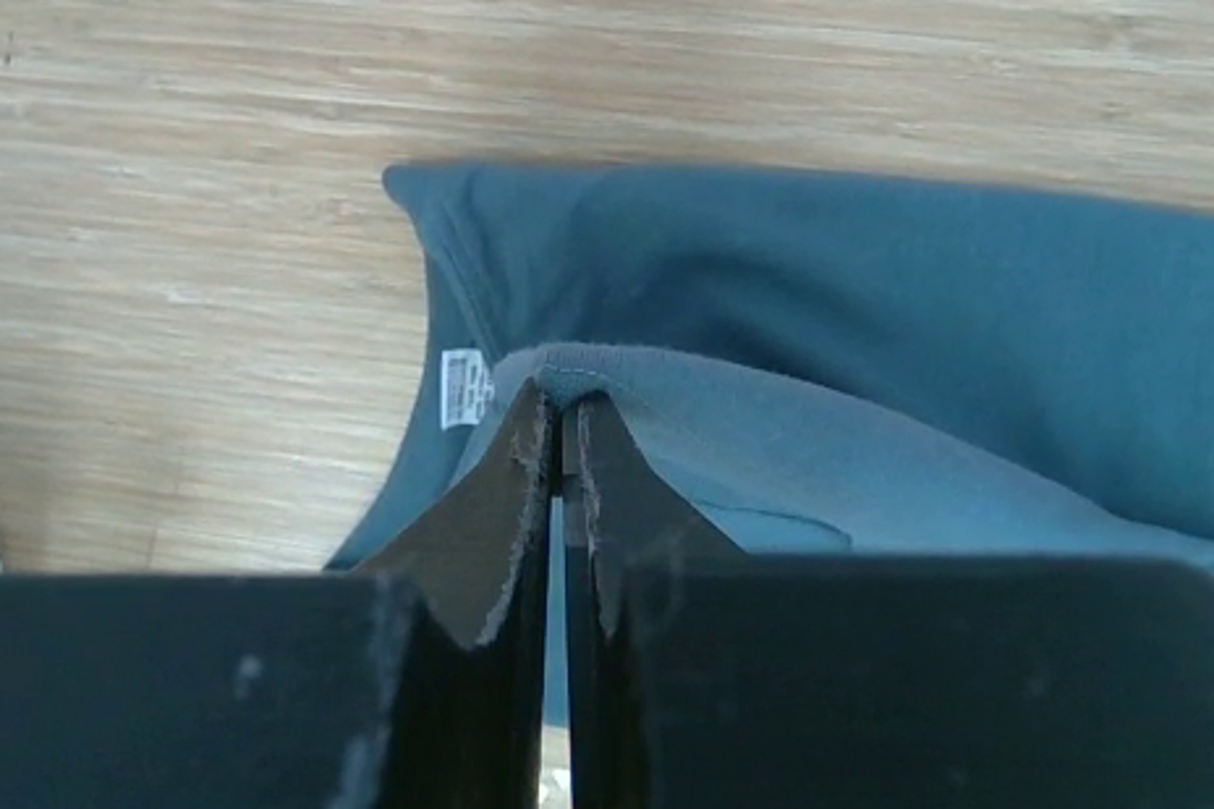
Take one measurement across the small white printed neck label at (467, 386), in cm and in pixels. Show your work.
Real span ≈ 2.6 cm
Edges: (467, 349), (467, 425)
Apparent span = 425 − 349 = 76 px
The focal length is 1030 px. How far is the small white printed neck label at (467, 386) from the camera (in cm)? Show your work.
Distance = focal length × real span ÷ apparent span = 1030 × 2.6 ÷ 76 = 35.2 cm
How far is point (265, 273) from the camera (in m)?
0.36
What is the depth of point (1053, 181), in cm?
33.0
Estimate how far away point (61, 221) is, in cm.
36.8
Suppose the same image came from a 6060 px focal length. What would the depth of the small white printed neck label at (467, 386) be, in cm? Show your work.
Distance = focal length × real span ÷ apparent span = 6060 × 2.6 ÷ 76 = 207.3 cm
